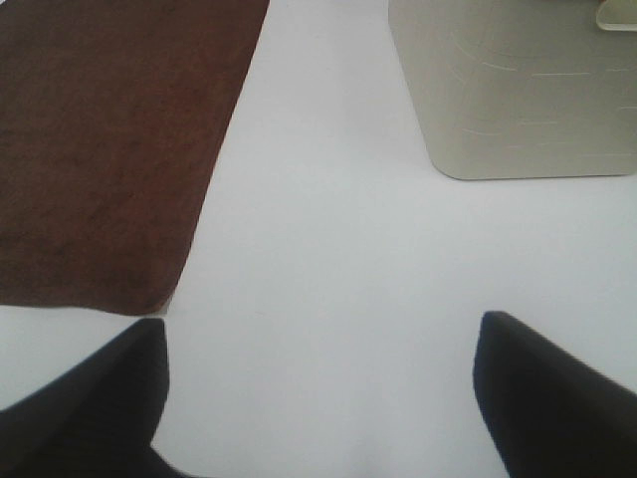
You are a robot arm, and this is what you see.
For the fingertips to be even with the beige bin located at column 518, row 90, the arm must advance 28.3 cm.
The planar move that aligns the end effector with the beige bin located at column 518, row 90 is 15.6 cm right and 3.0 cm up.
